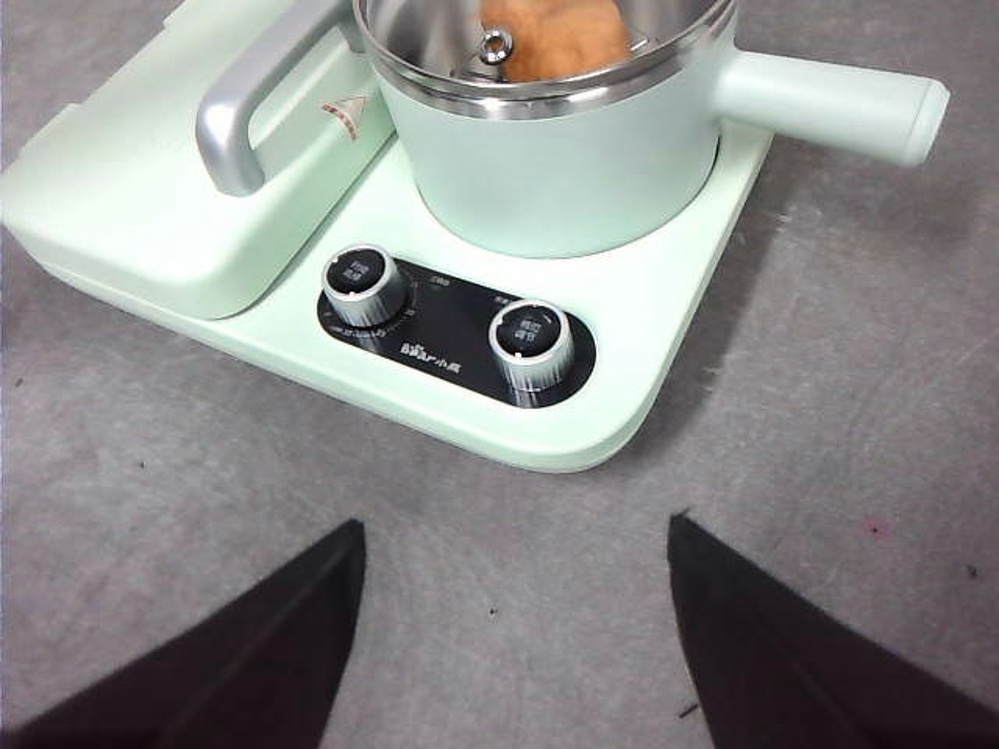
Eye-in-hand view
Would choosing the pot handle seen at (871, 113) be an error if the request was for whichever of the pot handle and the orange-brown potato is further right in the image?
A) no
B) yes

A

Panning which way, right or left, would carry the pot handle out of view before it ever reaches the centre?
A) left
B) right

A

